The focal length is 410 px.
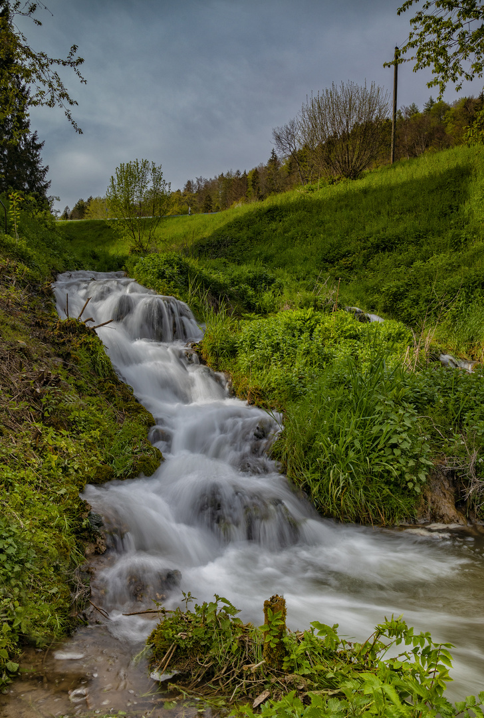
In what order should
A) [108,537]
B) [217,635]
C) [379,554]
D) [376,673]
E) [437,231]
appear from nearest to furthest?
1. [376,673]
2. [217,635]
3. [108,537]
4. [379,554]
5. [437,231]

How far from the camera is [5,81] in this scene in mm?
8906

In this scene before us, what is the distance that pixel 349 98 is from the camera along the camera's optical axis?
22.6 m

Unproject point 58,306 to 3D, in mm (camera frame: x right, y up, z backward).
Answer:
(-4276, 1234, -9500)

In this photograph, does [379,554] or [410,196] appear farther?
[410,196]

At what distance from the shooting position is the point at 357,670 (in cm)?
208

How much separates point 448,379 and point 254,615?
452 cm

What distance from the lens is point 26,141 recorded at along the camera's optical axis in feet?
89.2

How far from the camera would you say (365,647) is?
2.20m

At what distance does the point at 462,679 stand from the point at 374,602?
39.7 inches

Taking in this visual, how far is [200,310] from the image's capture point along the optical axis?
11.3 m

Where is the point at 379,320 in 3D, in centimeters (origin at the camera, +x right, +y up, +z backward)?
(375, 106, -1106)

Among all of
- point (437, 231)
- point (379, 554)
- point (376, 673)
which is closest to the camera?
point (376, 673)

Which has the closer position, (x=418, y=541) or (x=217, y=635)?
(x=217, y=635)

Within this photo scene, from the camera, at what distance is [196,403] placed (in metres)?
7.79

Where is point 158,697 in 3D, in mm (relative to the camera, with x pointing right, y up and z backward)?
(-448, -1819, -2186)

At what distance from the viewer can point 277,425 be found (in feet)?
20.8

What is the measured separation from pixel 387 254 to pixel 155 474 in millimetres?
13310

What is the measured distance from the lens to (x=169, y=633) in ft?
8.14

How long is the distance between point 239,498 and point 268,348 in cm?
361

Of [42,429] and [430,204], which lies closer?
[42,429]

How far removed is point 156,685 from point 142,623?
0.75 metres

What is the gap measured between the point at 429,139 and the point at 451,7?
3992 cm
